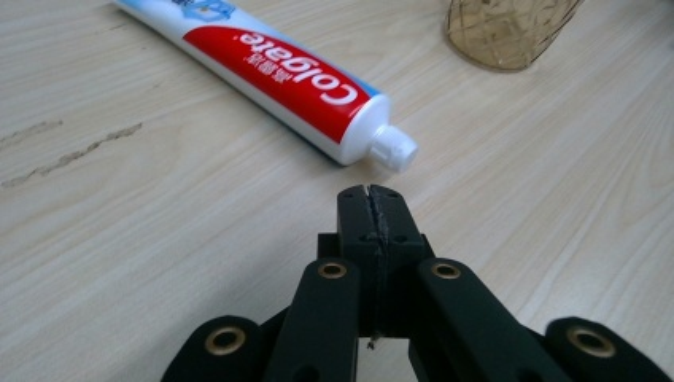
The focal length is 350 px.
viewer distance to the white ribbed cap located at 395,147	15.2 cm
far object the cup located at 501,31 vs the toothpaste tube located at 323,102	The cup
